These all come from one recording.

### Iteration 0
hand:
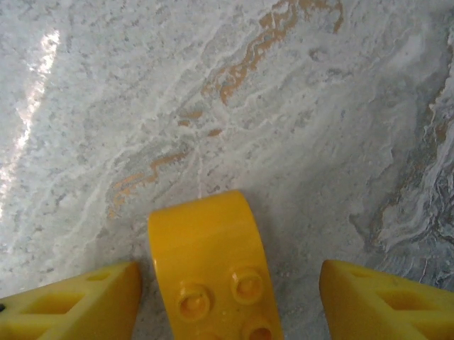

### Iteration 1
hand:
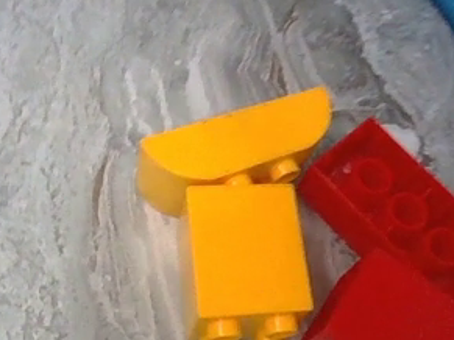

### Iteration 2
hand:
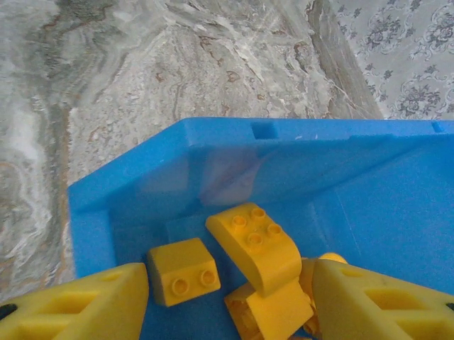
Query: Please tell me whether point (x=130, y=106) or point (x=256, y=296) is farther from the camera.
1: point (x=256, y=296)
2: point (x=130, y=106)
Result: 2
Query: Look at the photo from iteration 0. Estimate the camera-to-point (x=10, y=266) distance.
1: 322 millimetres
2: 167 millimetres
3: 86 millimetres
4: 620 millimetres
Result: 3
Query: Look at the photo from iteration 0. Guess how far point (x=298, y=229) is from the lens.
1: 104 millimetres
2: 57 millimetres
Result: 1
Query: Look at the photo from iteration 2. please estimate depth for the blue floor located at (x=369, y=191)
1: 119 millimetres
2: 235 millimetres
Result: 2
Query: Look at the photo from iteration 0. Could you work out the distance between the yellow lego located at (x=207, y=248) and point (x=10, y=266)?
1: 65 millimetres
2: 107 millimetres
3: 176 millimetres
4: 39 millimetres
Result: 1
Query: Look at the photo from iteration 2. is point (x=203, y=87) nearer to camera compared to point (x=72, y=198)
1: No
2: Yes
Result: 1
